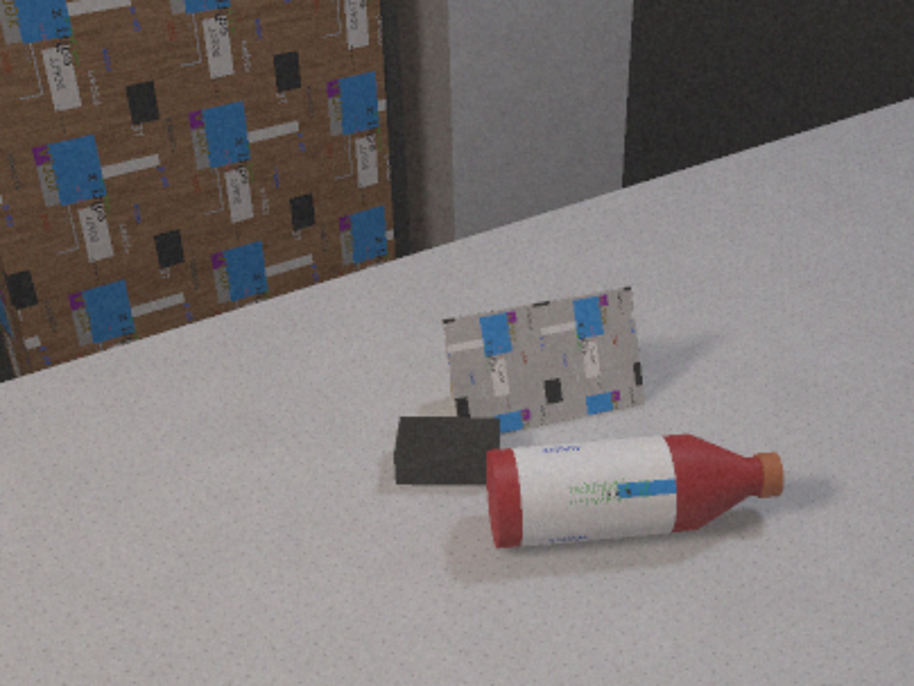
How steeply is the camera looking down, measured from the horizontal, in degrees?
31 deg.
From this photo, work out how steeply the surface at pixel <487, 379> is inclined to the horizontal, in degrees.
65 deg.
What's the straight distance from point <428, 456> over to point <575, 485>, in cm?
12.4 cm.
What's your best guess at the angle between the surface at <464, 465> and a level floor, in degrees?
88 deg.
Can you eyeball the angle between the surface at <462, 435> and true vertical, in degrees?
90 deg.
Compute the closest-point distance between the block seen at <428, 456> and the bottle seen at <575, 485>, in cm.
2.2 cm.
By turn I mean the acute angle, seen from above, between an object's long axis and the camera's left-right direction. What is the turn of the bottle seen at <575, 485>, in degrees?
6 deg.
